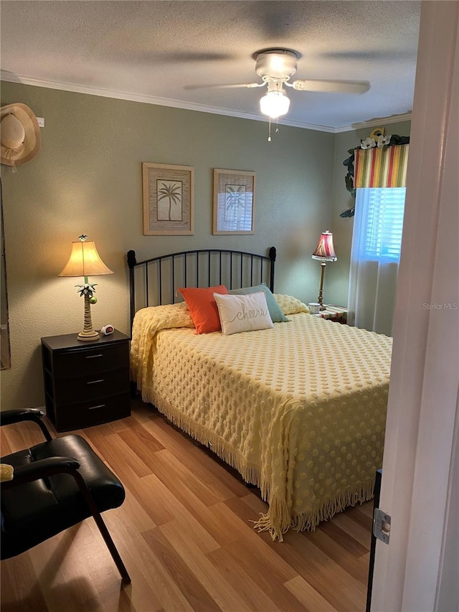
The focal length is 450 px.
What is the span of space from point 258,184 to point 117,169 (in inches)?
54.8

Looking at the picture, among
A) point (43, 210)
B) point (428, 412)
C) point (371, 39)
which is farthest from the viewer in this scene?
point (43, 210)

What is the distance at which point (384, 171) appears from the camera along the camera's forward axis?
4078 mm

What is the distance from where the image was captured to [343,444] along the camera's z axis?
7.47 feet

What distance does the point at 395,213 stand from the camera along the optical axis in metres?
4.16

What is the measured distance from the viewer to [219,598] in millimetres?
1847

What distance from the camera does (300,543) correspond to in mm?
2178

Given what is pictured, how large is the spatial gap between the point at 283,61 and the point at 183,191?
1617 millimetres

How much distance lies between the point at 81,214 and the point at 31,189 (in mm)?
389

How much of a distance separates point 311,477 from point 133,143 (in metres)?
2.84

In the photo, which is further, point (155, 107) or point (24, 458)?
point (155, 107)

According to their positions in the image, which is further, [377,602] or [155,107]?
[155,107]

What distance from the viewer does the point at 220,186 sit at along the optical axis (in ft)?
13.4

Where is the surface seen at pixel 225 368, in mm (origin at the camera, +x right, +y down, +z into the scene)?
(-24, 376, 2707)

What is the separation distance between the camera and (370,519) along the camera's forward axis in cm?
238

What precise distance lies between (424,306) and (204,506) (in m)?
2.08

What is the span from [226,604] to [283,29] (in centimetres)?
259

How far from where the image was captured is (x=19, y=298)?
3348 mm

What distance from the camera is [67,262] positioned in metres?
3.36

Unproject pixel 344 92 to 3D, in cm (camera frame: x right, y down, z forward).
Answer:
(70, -130, 273)

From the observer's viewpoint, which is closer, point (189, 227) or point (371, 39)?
point (371, 39)

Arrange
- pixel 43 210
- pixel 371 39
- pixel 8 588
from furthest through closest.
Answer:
pixel 43 210
pixel 371 39
pixel 8 588

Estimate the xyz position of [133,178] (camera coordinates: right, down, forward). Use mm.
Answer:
(-789, -1044, 3680)
